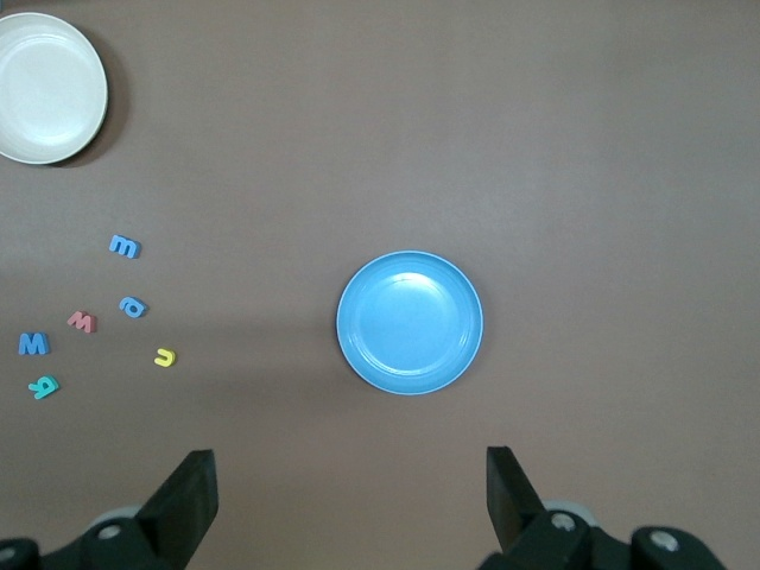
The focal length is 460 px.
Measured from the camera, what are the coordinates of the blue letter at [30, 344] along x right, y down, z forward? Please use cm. (-50.7, 8.4, 65.4)
